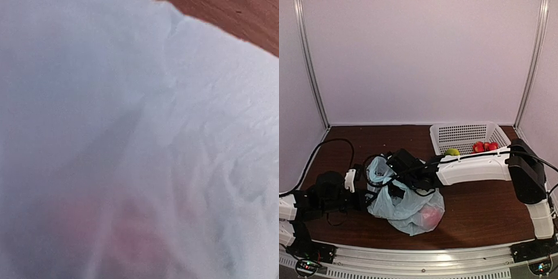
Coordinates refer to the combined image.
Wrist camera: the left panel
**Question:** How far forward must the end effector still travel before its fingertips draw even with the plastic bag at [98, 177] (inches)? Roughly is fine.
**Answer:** 3 in.

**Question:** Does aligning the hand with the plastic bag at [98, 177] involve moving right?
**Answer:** No.

